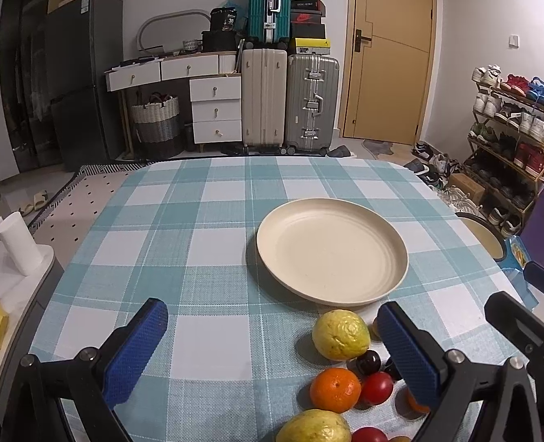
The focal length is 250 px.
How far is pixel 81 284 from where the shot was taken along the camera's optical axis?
252 mm

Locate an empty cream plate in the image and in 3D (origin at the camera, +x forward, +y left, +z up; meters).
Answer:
[331,250], at (0.329, -0.080, -0.039)

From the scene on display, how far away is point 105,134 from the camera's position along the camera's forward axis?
1688 millimetres

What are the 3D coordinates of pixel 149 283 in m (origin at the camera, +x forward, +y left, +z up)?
(0.271, 0.149, -0.074)

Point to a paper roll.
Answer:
[19,242]

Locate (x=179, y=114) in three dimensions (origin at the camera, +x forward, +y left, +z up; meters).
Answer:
(1.886, 0.777, 0.902)

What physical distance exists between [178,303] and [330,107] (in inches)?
76.49

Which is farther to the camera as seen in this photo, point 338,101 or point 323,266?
point 338,101

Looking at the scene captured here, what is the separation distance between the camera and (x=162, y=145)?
71.86 inches

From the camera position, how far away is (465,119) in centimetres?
183.5

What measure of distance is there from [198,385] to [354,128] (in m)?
2.808

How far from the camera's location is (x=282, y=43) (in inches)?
63.19

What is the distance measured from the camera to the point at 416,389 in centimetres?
6.1

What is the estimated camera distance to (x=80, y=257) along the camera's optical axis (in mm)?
291

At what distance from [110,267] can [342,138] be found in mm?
2659

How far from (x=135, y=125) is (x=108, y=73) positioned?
1.798 ft

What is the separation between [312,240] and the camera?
13.51 inches

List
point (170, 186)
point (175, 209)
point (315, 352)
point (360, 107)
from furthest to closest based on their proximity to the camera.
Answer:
point (360, 107) → point (170, 186) → point (175, 209) → point (315, 352)

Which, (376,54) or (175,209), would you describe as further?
(376,54)
